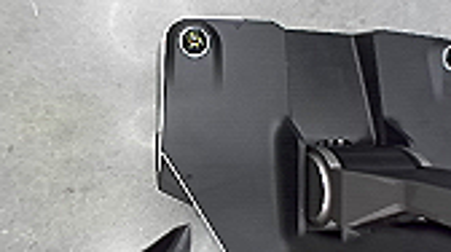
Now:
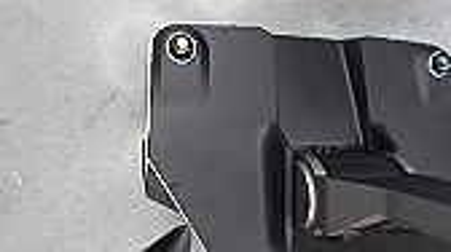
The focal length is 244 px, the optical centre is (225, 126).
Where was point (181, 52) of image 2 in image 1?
[194, 46]
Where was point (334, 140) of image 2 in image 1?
[346, 134]
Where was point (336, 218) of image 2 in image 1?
[352, 210]
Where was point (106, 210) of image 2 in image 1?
[118, 203]
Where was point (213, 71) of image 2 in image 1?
[226, 65]
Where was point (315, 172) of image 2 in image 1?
[329, 164]
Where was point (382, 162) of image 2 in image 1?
[396, 155]
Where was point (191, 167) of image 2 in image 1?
[205, 159]
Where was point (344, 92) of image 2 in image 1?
[357, 87]
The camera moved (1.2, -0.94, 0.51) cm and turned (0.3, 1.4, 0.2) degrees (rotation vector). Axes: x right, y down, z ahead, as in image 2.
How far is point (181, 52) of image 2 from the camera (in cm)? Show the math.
Match in image 1: (194, 46)
Lens distortion: small
Corrected for the turn = (194, 46) rotated by (-0.3, -1.4, -0.2) degrees = (188, 47)
Parallax in x = 188 - 181 = 7 px, too small to triangulate
Depth: about 41.4 cm
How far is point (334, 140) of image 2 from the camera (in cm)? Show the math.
Match in image 1: (346, 134)
Lens distortion: small
Corrected for the turn = (346, 134) rotated by (-0.3, -1.4, -0.2) degrees = (339, 135)
Parallax in x = 339 - 334 = 5 px, too small to triangulate
Depth: about 48.8 cm
